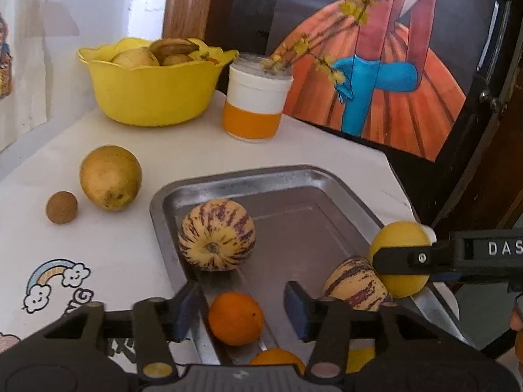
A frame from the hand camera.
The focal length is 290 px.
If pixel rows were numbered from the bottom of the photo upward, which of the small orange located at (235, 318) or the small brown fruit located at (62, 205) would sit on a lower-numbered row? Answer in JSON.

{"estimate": "the small orange"}

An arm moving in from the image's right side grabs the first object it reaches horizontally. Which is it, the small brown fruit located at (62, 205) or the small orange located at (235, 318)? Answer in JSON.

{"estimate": "the small orange"}

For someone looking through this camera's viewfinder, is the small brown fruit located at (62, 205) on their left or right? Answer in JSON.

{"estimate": "left"}

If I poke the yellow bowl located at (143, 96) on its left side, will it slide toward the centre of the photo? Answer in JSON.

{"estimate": "yes"}

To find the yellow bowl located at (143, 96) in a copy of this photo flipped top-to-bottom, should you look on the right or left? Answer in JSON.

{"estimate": "left"}

